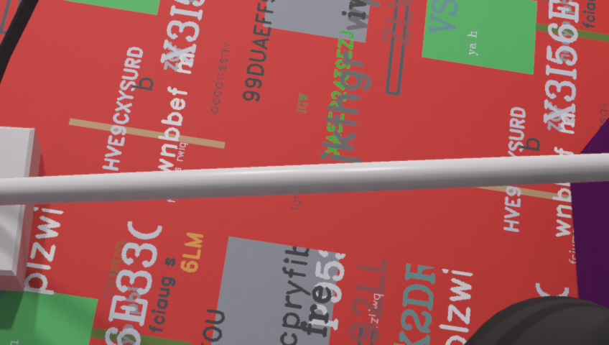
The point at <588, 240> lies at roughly 0.56 m from the camera.
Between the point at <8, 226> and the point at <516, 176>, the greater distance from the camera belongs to the point at <8, 226>.
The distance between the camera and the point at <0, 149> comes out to 0.54 m.
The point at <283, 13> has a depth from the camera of 0.62 m.
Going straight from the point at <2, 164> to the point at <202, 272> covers 0.11 m.
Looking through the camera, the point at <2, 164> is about 0.54 m away.
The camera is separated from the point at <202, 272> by 0.56 m.
